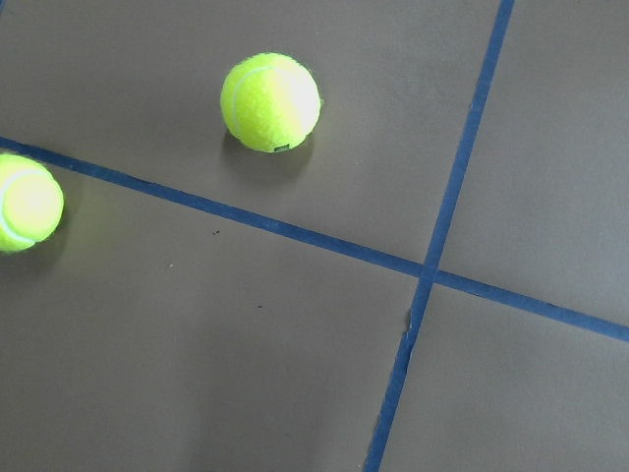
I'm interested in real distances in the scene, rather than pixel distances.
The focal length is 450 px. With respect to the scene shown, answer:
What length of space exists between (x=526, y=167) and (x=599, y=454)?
20.3cm

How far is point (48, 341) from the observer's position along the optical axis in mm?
340

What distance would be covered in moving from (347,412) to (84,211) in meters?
0.249

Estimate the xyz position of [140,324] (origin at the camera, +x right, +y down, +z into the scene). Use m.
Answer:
(-0.130, 0.067, 0.337)

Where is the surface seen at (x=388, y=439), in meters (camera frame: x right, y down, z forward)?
(0.051, 0.142, 0.315)

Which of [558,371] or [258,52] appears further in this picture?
[258,52]

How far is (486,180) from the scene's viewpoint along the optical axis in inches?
13.15

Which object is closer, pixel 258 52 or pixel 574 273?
pixel 574 273

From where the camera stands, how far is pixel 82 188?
35.5 centimetres

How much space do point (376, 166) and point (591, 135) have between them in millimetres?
158

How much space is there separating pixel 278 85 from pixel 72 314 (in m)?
0.229

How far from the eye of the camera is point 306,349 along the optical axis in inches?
12.86

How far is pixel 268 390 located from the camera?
325 mm

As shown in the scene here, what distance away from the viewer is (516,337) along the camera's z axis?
0.318 m

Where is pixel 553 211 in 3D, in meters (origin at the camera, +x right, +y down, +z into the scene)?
(0.172, -0.016, 0.328)

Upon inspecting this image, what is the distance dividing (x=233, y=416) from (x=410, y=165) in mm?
223

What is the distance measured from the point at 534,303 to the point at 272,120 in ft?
0.723

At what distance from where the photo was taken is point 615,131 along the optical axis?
332mm

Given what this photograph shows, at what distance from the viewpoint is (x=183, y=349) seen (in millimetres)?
333

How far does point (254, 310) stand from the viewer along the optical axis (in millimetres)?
333

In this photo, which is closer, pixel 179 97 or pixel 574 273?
pixel 574 273
